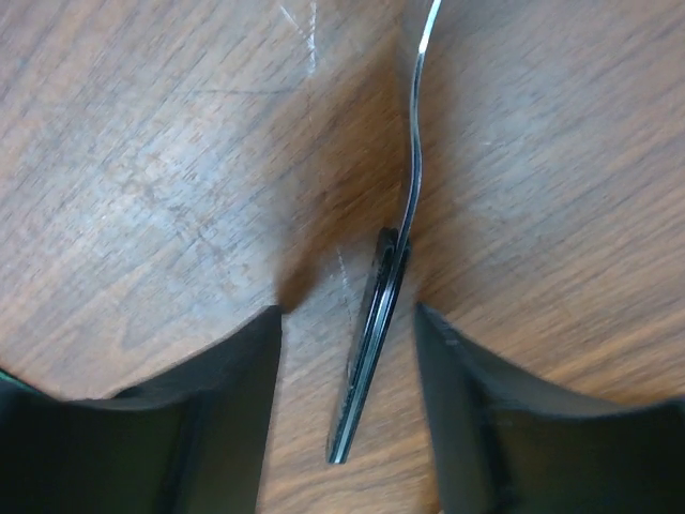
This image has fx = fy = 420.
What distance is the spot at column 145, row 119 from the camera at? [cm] 12.2 centimetres
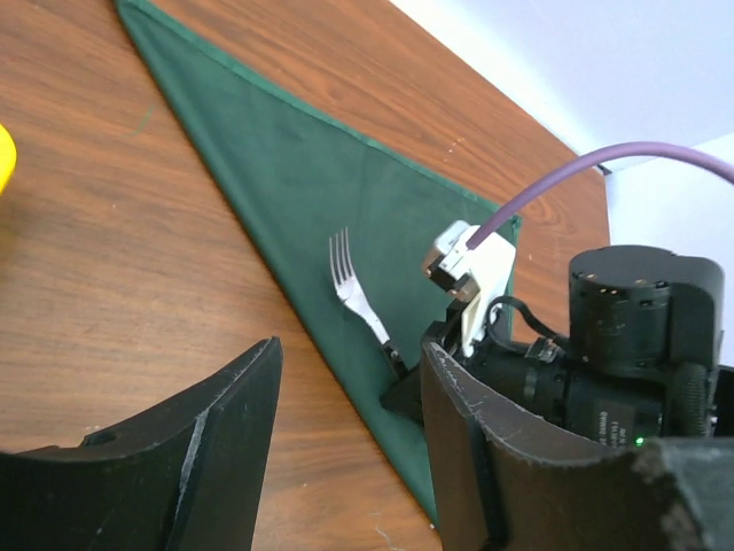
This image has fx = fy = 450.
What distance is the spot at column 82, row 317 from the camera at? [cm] 25.9 centimetres
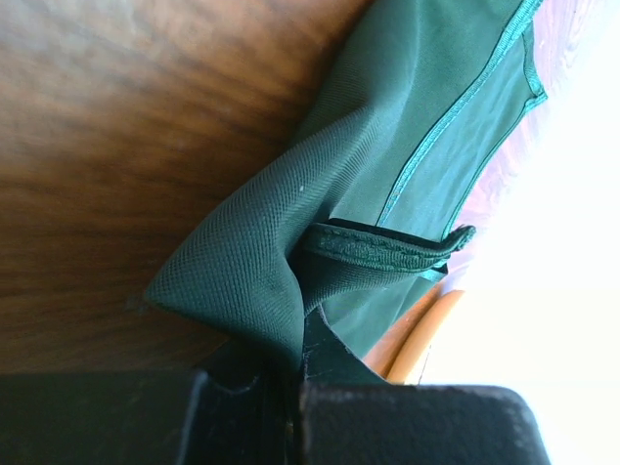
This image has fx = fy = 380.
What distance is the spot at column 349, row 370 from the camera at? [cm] 7.4 centimetres
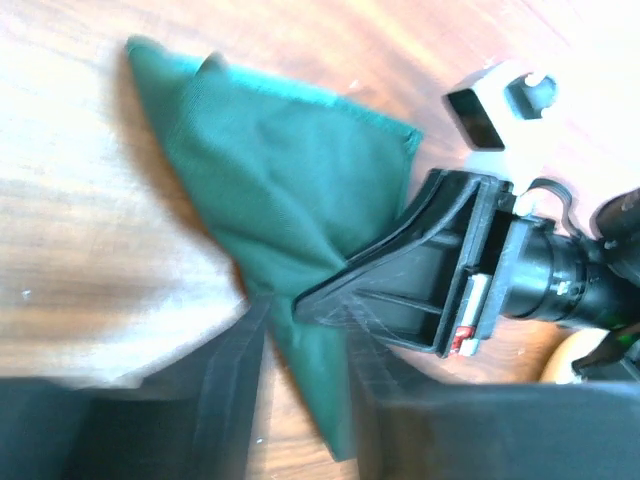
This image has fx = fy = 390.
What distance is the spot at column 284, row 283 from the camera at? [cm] 20.6 centimetres
